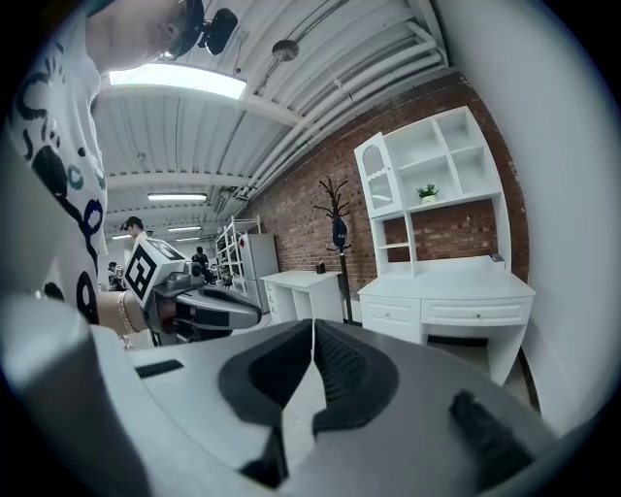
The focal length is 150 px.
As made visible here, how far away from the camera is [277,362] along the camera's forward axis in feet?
0.209

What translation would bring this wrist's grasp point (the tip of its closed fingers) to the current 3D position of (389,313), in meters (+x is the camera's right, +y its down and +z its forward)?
(0.478, 0.345, 0.682)

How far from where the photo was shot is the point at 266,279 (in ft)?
7.025

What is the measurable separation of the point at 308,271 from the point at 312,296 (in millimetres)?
775

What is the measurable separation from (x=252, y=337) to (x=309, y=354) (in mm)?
48

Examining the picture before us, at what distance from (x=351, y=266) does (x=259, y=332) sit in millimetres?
1725

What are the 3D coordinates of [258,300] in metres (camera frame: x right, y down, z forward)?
(-0.984, 0.965, 2.505)

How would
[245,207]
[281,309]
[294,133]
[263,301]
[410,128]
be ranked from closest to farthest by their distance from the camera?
[410,128] → [294,133] → [281,309] → [263,301] → [245,207]

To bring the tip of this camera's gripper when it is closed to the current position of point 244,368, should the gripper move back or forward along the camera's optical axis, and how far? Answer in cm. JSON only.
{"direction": "back", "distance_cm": 6.2}

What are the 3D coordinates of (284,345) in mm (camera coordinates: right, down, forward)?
(-15, 55, 73)

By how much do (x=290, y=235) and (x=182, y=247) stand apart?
4628 mm

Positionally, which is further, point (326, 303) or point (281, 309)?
point (281, 309)

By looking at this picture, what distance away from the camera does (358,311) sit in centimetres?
167.0

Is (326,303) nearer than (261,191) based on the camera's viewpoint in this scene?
Yes

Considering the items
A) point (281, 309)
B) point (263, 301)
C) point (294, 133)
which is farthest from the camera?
point (263, 301)

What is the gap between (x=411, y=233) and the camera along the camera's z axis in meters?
1.034

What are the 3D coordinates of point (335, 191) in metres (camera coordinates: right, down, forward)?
(0.283, -0.692, 1.723)

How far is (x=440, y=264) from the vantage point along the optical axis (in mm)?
973

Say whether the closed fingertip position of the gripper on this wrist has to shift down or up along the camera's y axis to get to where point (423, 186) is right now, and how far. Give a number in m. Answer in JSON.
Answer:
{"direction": "up", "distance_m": 0.539}

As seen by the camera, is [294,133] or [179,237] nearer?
[294,133]

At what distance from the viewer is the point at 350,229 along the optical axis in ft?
5.495

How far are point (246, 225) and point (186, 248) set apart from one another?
319.0 centimetres

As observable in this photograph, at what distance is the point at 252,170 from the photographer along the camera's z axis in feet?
9.433

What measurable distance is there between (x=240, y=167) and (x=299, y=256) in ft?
7.388

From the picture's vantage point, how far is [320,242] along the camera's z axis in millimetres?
2055

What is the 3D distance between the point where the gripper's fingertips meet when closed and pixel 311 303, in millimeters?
1445

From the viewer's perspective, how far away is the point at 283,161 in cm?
217.2
